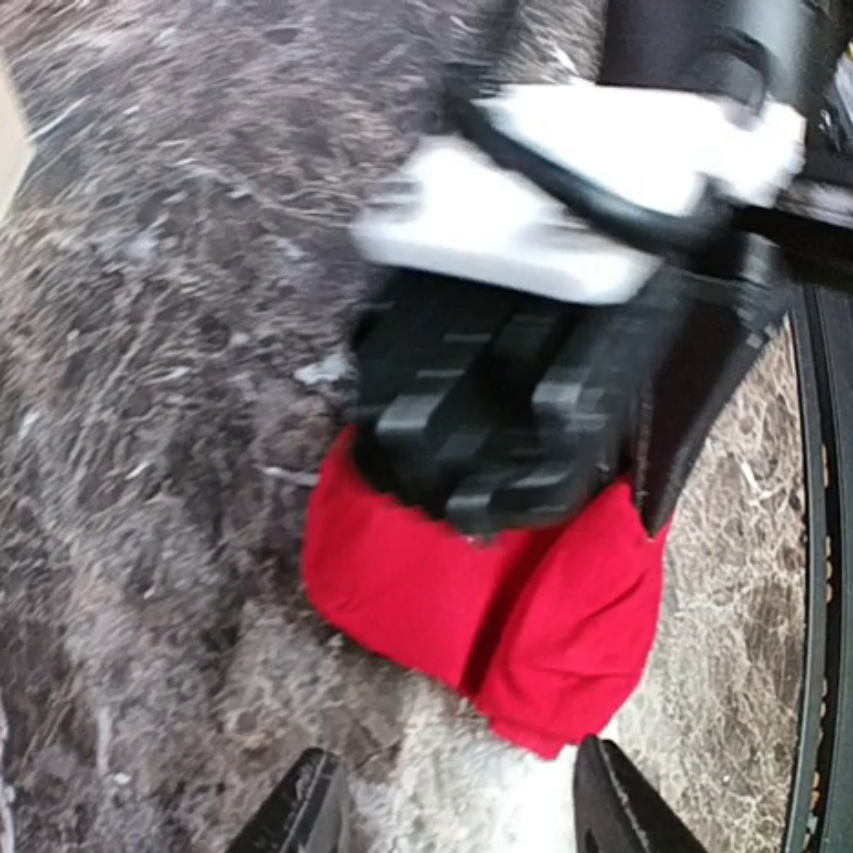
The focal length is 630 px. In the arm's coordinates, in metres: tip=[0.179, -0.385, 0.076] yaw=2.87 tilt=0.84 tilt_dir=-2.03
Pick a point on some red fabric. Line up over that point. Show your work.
Red fabric: pixel (532, 621)
Going straight down, the gripper lands at: (406, 739)
Error right in the image ≈ 0.026 m
Error up in the image ≈ 0.029 m
Image right, in the arm's axes = (cos(yaw), sin(yaw)) = (cos(2.87), sin(2.87)) = (-0.963, 0.268)
Image up, in the arm's axes = (-sin(yaw), cos(yaw)) = (-0.268, -0.963)
Move = error right × image right + error up × image up = 0.026 × (-0.963, 0.268) + 0.029 × (-0.268, -0.963) = (-0.033, -0.021) m
Goal = tip + move = (0.179, -0.385) + (-0.033, -0.021) = (0.146, -0.406) m
Distance to move = √((-0.033)² + (-0.021)²) = 0.039 m
Lined up to begin with (within 0.02 m)? 0.039 ≥ 0.02, so no
